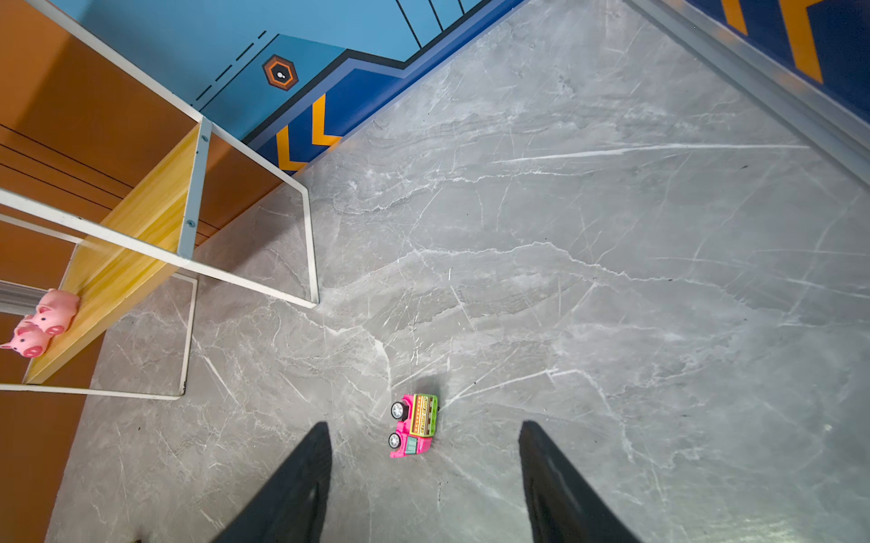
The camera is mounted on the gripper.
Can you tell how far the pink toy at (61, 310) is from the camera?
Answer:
Roughly 33 cm
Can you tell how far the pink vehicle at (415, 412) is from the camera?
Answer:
Roughly 26 cm
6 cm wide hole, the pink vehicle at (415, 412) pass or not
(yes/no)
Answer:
Yes
